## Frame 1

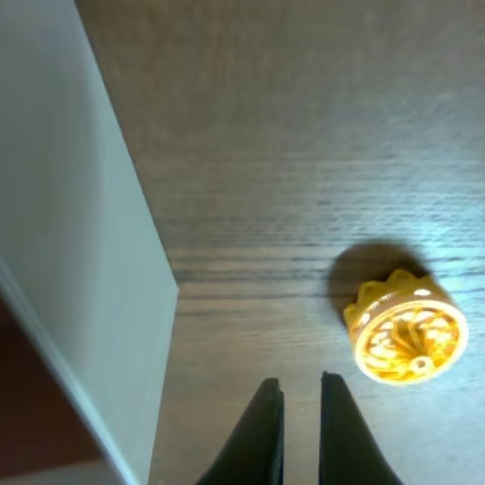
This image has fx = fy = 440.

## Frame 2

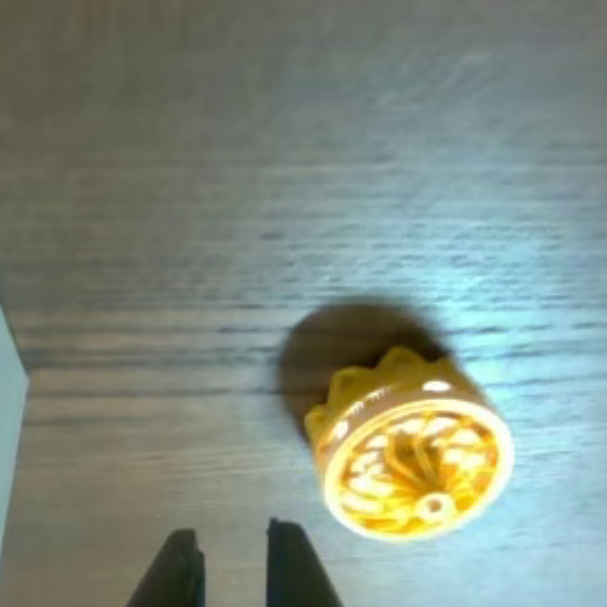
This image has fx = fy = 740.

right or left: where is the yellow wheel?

right

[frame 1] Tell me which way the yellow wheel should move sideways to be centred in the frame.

left

